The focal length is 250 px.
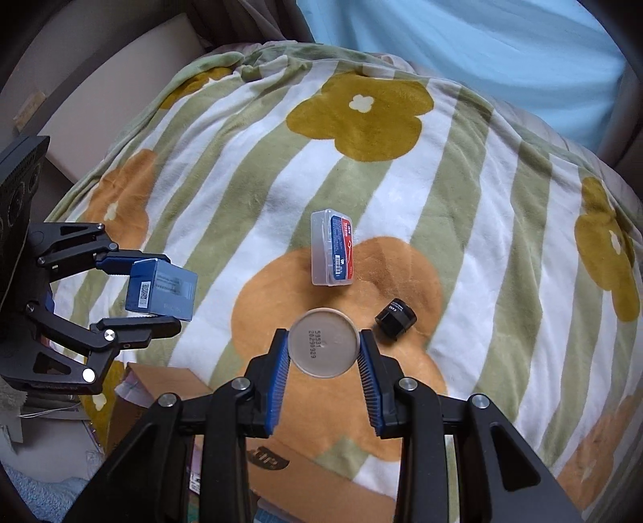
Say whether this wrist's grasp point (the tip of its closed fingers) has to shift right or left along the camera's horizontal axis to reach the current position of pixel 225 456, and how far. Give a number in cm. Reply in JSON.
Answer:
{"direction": "left", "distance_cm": 2.5}

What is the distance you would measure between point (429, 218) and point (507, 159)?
22.1 cm

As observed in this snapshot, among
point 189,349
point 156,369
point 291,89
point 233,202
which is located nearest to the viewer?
point 156,369

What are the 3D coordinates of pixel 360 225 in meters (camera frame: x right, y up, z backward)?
(0.044, 0.058, -0.280)

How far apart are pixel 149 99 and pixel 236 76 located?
11.59 inches

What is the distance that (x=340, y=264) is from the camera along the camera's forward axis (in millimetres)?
247

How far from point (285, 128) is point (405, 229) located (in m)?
0.258

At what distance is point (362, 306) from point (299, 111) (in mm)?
358

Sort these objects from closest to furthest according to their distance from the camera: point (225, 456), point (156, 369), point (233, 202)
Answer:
point (225, 456)
point (156, 369)
point (233, 202)

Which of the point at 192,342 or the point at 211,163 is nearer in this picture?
the point at 192,342

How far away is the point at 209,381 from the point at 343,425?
15.9cm

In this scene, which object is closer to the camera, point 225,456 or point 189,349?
point 225,456

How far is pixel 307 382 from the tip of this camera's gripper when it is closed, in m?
0.129

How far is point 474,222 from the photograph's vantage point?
10.44 inches

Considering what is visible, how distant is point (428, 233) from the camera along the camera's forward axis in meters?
0.268

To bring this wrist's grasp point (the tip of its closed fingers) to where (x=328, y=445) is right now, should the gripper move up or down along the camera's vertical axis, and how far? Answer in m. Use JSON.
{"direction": "down", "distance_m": 0.136}

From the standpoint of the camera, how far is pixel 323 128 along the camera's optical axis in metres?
0.349

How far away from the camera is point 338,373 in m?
0.107

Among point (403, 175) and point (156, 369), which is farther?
point (403, 175)

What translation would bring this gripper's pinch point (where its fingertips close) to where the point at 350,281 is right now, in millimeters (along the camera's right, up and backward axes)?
(30, 29, -138)

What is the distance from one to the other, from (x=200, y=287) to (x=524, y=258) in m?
0.426

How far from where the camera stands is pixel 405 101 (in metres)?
0.332

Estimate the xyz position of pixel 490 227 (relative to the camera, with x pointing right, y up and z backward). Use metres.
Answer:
(0.217, 0.062, -0.261)

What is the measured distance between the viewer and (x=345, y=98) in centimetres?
36.2

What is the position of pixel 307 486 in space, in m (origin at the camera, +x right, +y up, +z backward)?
(-0.013, -0.191, -0.163)

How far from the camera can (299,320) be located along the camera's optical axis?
11.1cm

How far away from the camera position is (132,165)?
1.153 ft
